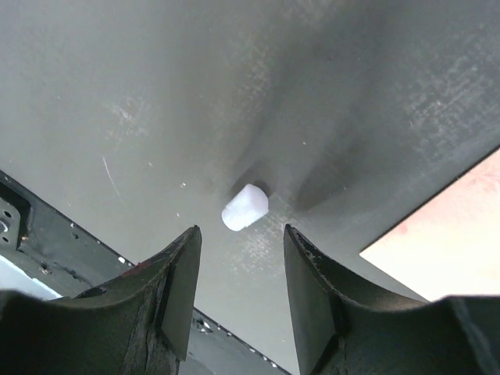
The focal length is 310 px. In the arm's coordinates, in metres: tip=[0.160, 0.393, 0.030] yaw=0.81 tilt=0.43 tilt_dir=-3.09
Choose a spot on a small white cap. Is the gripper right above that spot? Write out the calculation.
Small white cap: pixel (248, 206)
Spot straight below the gripper: (245, 226)
Error right in the picture ≈ 0.002 m
Error up in the picture ≈ 0.011 m
Picture right, in the arm's axes = (cos(yaw), sin(yaw)) = (cos(0.81), sin(0.81)) = (0.689, 0.724)
Picture up, in the arm's axes = (-sin(yaw), cos(yaw)) = (-0.724, 0.689)
Move = error right × picture right + error up × picture up = 0.002 × (0.689, 0.724) + 0.011 × (-0.724, 0.689) = (-0.007, 0.009) m
Goal = tip + move = (0.160, 0.393) + (-0.007, 0.009) = (0.153, 0.402) m
Length of the move = √((-0.007)² + 0.009²) = 0.011 m
Lined up (within 0.02 m)? 0.011 < 0.02, so yes
